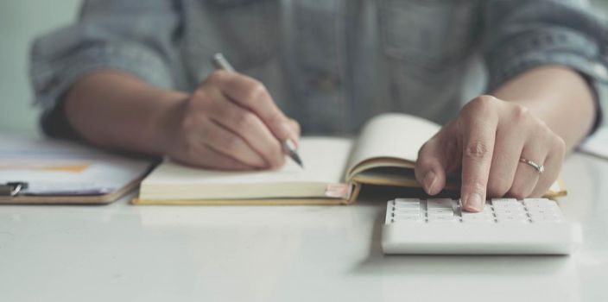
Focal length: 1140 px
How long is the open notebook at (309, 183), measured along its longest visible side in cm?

28.3 cm.

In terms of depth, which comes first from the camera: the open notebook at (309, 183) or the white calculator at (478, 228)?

The white calculator.

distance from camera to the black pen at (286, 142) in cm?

78.7 cm.

